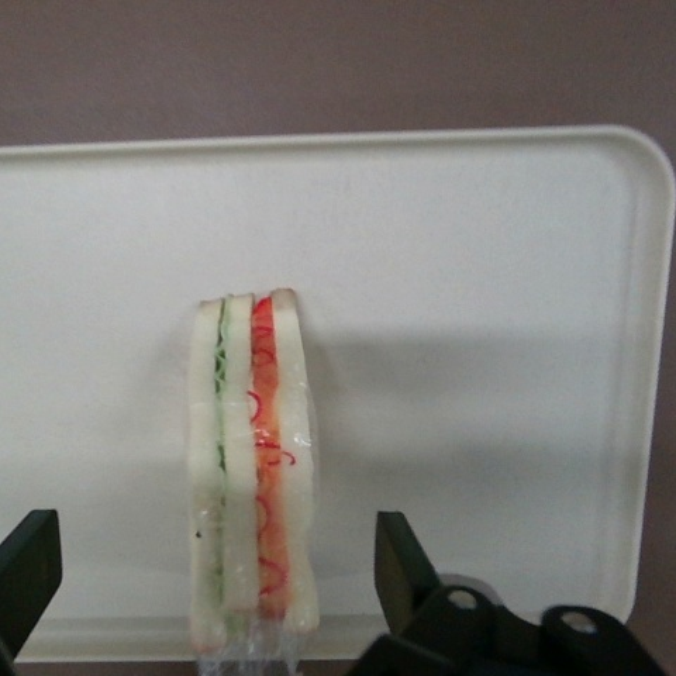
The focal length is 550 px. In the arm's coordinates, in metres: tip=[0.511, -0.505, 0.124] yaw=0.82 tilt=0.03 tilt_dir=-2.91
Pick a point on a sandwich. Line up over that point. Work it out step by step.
Sandwich: at (254, 466)
Spot straight below the gripper: (235, 456)
Error right in the picture ≈ 0.008 m
Error up in the picture ≈ -0.004 m
Picture right, in the arm's axes = (cos(yaw), sin(yaw)) = (cos(0.82), sin(0.82)) = (0.682, 0.731)
Picture up, in the arm's axes = (-sin(yaw), cos(yaw)) = (-0.731, 0.682)
Move = error right × picture right + error up × picture up = 0.008 × (0.682, 0.731) + (-0.004) × (-0.731, 0.682) = (0.008, 0.003) m
Target = tip + move = (0.511, -0.505) + (0.008, 0.003) = (0.519, -0.502) m
Distance to move = √(0.008² + 0.003²) = 0.009 m
Lined up before moving (within 0.02 m)? 0.009 < 0.02, so yes
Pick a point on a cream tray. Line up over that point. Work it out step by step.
Cream tray: at (20, 296)
Spot straight below the gripper: (235, 456)
Error right in the picture ≈ -0.108 m
Error up in the picture ≈ 0.062 m
Picture right, in the arm's axes = (cos(yaw), sin(yaw)) = (cos(0.82), sin(0.82)) = (0.682, 0.731)
Picture up, in the arm's axes = (-sin(yaw), cos(yaw)) = (-0.731, 0.682)
Move = error right × picture right + error up × picture up = -0.108 × (0.682, 0.731) + 0.062 × (-0.731, 0.682) = (-0.119, -0.037) m
Target = tip + move = (0.511, -0.505) + (-0.119, -0.037) = (0.392, -0.542) m
Distance to move = √((-0.119)² + (-0.037)²) = 0.125 m
Lined up before moving (within 0.02 m)? 0.125 ≥ 0.02, so no
